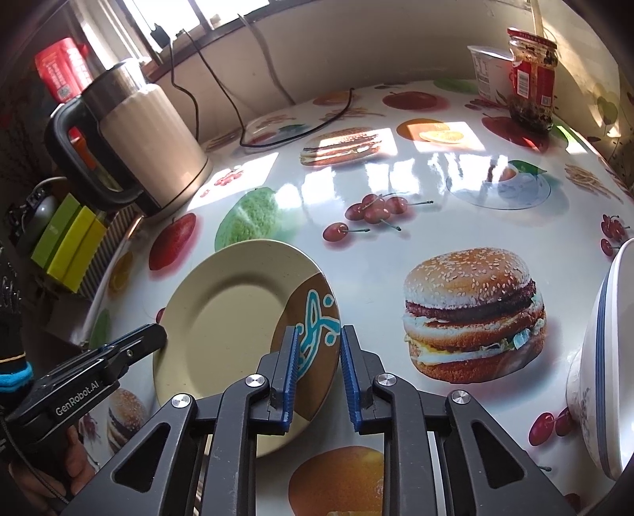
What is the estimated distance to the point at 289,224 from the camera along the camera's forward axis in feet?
0.656

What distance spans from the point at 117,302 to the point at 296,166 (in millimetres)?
287

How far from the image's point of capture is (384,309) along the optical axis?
13.7 cm

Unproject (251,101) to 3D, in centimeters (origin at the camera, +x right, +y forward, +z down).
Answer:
(-13.7, 40.7, -35.1)

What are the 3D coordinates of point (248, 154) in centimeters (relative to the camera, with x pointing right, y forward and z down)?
(-9.7, 31.0, -16.4)

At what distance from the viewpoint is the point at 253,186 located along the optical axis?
0.253 m

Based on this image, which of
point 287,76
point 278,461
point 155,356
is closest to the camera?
point 278,461

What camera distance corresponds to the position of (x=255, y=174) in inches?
10.52

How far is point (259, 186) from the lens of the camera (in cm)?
24.8

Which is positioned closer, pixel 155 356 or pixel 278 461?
pixel 278 461

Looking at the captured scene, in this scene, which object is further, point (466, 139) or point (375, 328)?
point (466, 139)

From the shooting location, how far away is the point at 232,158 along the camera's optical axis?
32.3cm

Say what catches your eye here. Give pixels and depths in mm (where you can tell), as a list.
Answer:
- white cup (486, 72)
- plate (226, 314): 163 mm
- red-labelled jar (531, 79)

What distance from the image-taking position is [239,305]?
0.530ft

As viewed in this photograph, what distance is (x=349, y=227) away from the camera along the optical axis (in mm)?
178

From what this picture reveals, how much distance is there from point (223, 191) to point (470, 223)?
0.263 meters

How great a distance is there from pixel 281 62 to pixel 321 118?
0.192 m

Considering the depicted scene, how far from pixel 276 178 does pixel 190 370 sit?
0.664 feet
